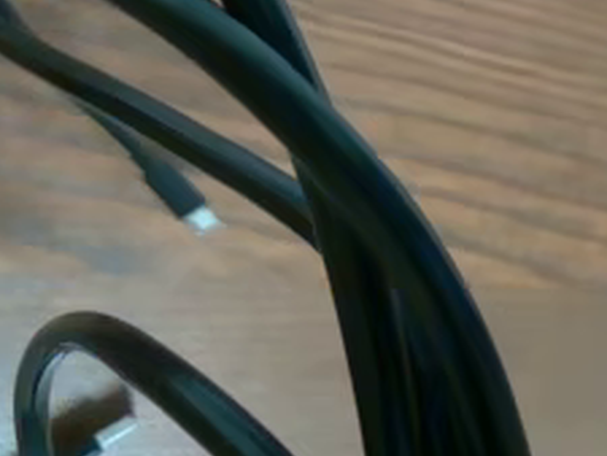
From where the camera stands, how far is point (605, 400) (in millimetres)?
376

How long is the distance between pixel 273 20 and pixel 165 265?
0.728 feet

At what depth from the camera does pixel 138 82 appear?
0.295 meters

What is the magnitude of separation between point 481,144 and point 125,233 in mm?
139

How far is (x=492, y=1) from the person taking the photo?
340 mm

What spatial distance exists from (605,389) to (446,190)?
124 millimetres

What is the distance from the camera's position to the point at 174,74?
0.300 metres

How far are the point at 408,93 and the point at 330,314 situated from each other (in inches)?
3.45

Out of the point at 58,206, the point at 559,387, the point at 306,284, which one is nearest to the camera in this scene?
the point at 58,206

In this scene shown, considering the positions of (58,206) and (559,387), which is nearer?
(58,206)

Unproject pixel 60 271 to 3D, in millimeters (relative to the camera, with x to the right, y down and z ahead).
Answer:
(-73, 14, 291)

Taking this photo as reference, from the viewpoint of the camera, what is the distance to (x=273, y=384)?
0.319 meters

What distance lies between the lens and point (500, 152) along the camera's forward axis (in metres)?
0.346

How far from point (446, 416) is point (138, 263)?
0.228 meters

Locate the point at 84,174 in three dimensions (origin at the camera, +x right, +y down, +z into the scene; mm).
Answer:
(-66, -17, 292)

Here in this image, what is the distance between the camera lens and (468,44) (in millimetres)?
338

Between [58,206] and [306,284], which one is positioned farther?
[306,284]

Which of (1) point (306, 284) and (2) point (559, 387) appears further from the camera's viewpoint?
(2) point (559, 387)

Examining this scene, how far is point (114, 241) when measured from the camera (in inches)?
11.64

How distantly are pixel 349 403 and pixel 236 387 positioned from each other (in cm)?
4.4

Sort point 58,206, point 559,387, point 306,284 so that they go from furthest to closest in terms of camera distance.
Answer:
point 559,387 > point 306,284 > point 58,206

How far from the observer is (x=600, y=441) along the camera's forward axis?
14.82 inches

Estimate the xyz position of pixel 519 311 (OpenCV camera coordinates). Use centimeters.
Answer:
(9.0, 3.5, 35.5)
